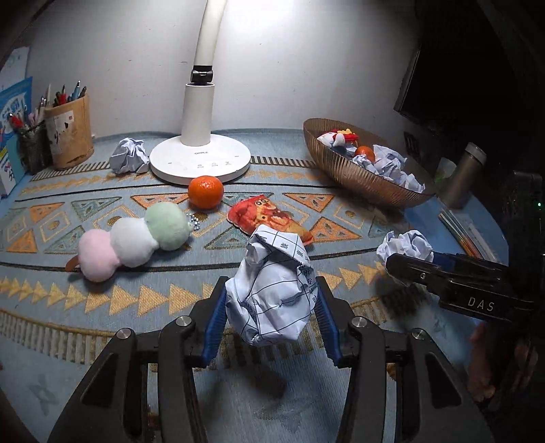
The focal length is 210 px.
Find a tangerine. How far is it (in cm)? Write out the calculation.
Location: (205, 191)
Opposite edges: (205, 175), (205, 209)
Apparent span = 209 − 175 = 34 px
True span ≈ 3.7 cm
Distance from the camera = focal length × true span ÷ apparent span = 210 × 3.7 ÷ 34 = 22.9 cm
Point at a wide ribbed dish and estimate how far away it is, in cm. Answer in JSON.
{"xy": [379, 191], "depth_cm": 24.4}
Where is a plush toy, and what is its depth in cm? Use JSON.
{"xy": [131, 242], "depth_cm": 14.4}
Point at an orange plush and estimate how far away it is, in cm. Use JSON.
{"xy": [250, 213], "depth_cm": 21.0}
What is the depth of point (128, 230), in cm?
14.7
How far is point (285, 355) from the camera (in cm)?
13.3
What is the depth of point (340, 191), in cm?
32.4
